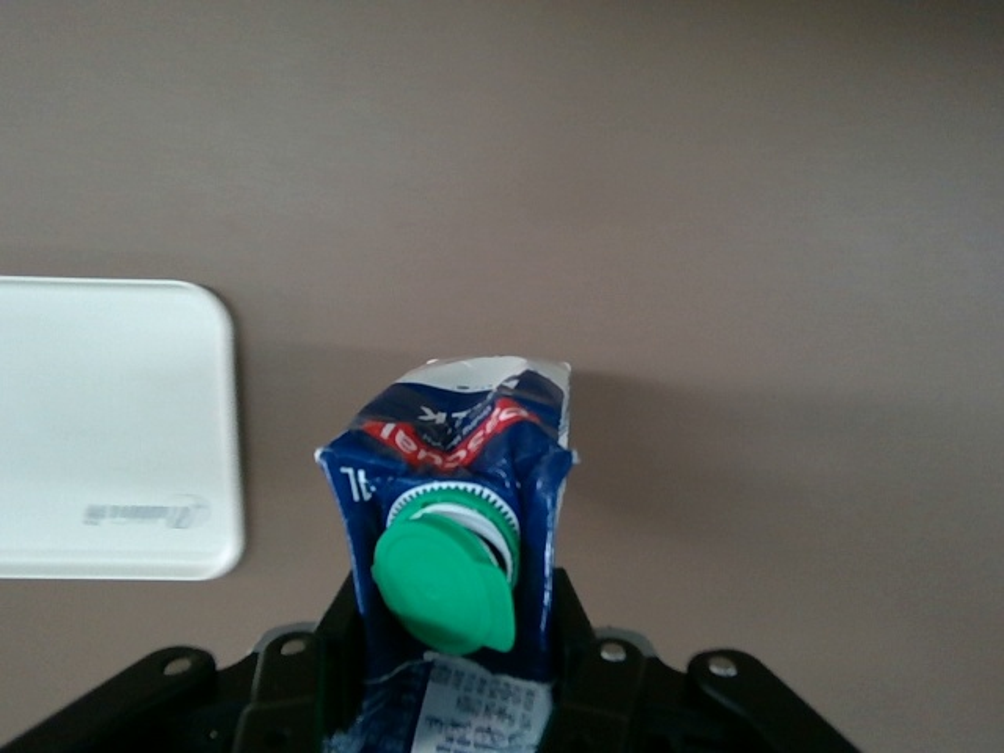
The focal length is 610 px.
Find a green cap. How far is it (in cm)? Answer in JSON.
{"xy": [436, 576], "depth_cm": 11.9}
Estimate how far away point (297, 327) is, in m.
0.42
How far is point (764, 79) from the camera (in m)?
0.40
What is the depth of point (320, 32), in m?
0.39
